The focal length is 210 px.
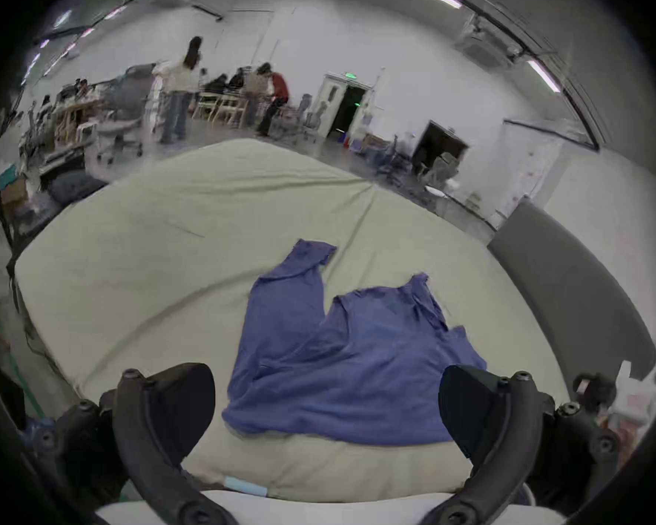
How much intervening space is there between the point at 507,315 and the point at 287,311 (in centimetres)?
88.4

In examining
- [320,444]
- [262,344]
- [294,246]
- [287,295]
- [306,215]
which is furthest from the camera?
[306,215]

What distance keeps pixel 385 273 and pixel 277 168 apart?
682mm

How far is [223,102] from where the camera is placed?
3386 mm

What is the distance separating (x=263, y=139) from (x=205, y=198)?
3817mm

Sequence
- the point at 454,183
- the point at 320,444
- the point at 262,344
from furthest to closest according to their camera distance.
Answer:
the point at 454,183
the point at 262,344
the point at 320,444

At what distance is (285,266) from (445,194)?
12.135 ft

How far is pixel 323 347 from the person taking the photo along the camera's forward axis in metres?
0.319

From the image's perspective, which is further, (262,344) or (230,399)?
(262,344)

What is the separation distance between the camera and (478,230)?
4717 millimetres

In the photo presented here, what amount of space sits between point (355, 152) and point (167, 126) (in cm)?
506.6

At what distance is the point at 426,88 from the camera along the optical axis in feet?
14.885

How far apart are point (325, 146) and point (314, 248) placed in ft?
17.433

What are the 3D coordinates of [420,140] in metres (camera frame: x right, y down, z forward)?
(2.951, -3.914, 5.592)

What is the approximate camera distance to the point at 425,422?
0.262 m

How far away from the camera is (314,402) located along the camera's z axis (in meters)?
0.243

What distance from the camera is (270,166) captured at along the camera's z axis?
87.7cm

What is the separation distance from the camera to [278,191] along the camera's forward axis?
0.698 meters

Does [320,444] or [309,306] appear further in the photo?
[309,306]

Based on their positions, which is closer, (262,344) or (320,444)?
(320,444)

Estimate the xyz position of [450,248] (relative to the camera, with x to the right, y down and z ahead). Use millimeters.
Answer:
(606, -70, 930)

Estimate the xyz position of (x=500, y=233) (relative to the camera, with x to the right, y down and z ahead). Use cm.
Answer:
(132.4, -22.1, 126.0)

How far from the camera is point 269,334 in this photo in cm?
30.9
